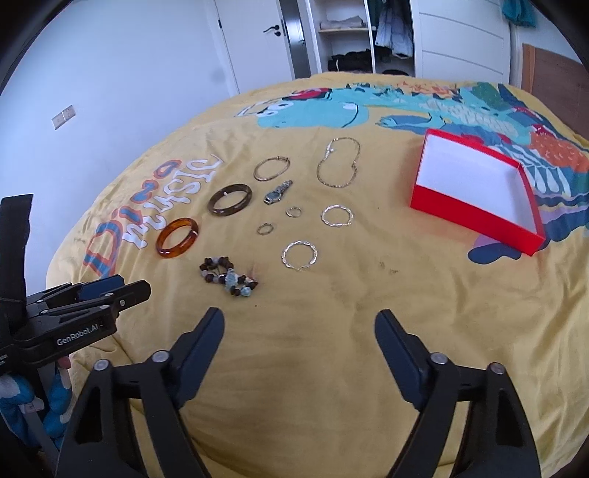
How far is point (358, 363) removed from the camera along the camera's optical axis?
166 mm

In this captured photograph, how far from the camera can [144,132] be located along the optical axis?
1.249m

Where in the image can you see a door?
(254, 40)

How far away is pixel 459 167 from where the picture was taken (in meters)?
0.301

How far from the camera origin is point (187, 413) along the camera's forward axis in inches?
6.01

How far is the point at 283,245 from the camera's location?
0.870 ft

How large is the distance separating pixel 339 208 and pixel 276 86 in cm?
110.0

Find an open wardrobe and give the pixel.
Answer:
(353,37)

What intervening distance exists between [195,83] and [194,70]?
13.9 cm

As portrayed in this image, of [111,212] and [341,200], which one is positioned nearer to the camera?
[341,200]

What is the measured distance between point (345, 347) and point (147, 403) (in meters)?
0.162

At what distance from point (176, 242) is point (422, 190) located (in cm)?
33.6

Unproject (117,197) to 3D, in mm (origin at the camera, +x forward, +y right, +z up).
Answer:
(486, -527, 156)

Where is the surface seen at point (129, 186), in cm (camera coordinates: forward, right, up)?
(50.4, -49.6, 18.7)

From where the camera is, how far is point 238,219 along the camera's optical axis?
1.016 feet

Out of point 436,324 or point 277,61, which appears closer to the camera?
point 436,324

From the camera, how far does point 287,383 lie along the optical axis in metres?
0.164

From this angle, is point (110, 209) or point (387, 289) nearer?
point (387, 289)

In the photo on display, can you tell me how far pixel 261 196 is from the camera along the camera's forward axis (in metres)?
0.341
